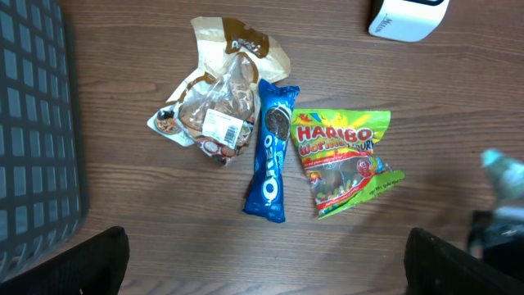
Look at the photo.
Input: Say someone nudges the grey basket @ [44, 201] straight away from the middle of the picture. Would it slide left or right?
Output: Left
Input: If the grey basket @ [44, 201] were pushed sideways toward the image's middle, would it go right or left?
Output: Right
